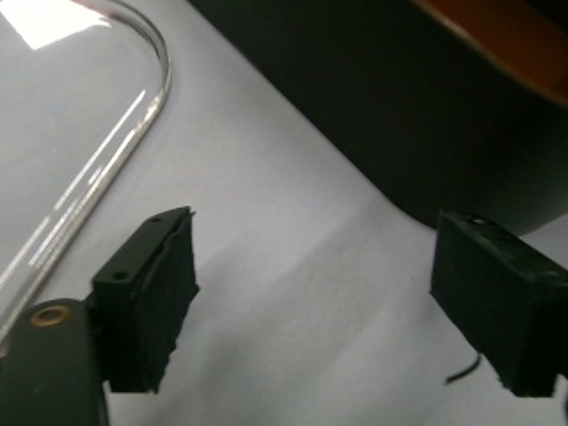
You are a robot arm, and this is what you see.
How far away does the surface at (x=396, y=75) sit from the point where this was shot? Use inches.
3.9 in

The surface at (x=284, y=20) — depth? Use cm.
12.1 cm

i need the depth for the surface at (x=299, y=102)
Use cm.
14.1 cm

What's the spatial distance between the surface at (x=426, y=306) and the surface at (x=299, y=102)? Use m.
0.082 m

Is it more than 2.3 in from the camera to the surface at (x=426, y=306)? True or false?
true

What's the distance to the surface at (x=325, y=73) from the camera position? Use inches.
4.7 in

